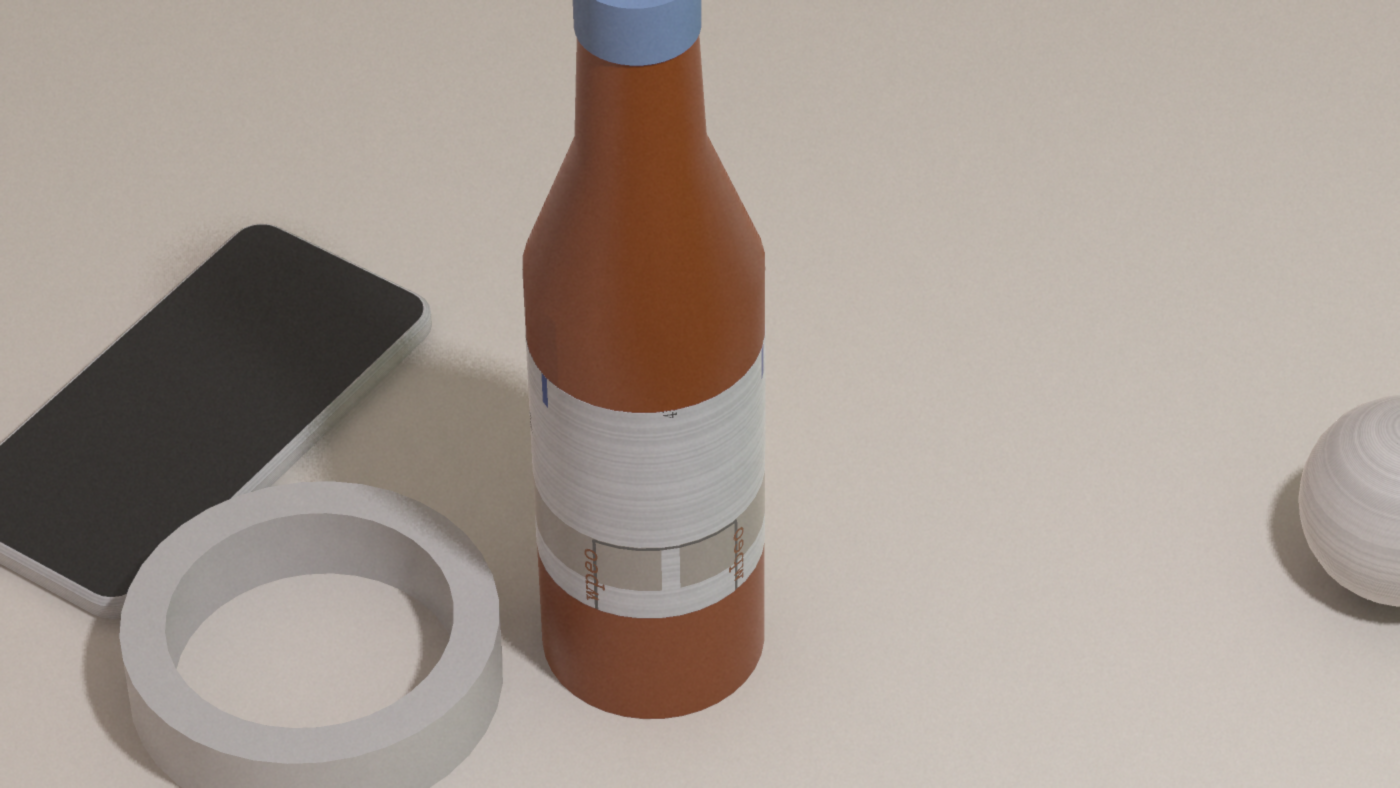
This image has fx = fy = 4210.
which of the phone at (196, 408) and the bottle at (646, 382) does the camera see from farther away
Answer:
phone
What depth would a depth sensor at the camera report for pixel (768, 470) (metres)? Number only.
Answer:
1.178
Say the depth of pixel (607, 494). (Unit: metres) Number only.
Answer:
1.055
